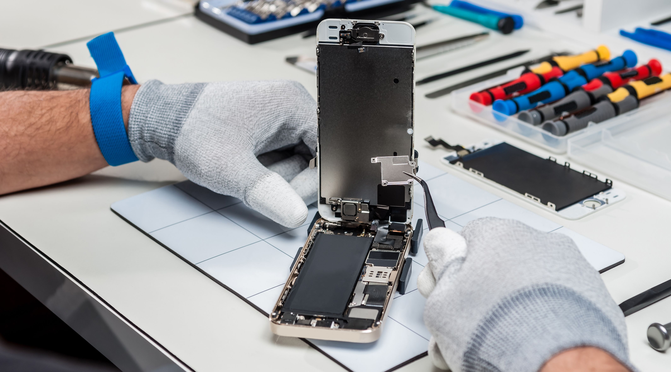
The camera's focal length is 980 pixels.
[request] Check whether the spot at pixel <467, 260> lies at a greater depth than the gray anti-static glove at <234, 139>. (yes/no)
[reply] No.
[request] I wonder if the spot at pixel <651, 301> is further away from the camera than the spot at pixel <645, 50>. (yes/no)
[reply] No.
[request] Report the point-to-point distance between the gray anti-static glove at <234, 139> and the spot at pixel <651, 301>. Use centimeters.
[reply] The vector from the gray anti-static glove at <234, 139> to the spot at pixel <651, 301> has a length of 25.5cm.
